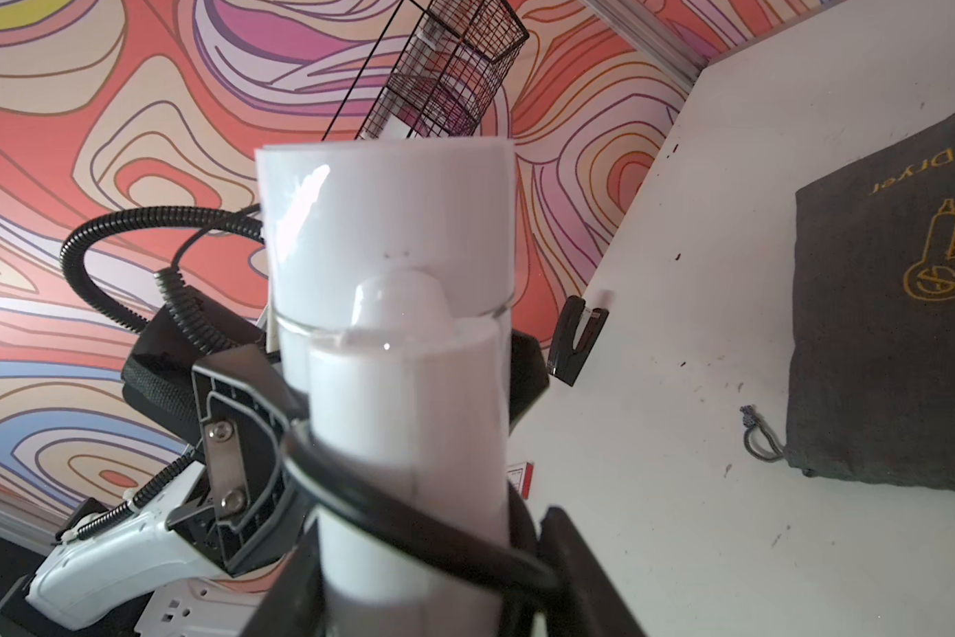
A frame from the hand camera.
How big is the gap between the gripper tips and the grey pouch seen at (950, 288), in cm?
That's about 36.2 centimetres.
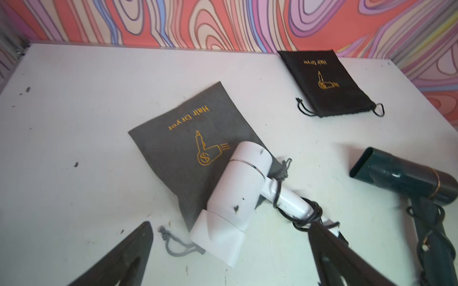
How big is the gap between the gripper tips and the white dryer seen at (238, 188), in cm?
That's about 12.6 centimetres.
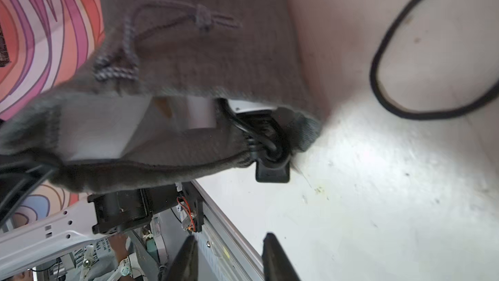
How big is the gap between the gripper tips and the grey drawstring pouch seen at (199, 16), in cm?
That's about 9.5 centimetres.
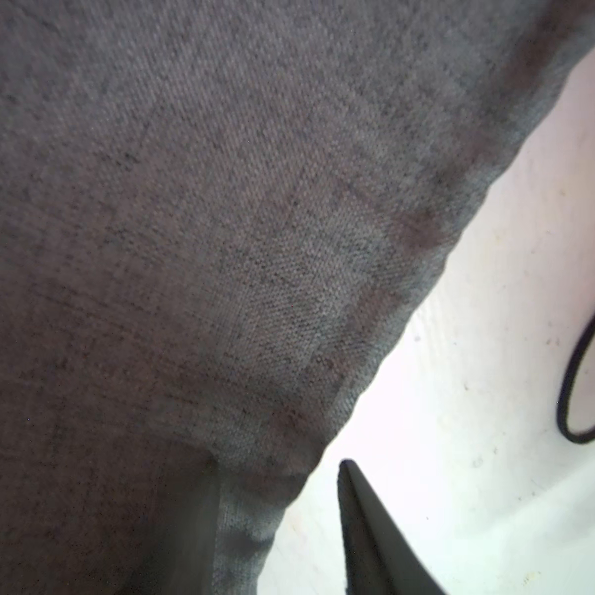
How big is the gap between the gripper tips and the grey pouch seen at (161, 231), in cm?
That's about 7.2 centimetres.
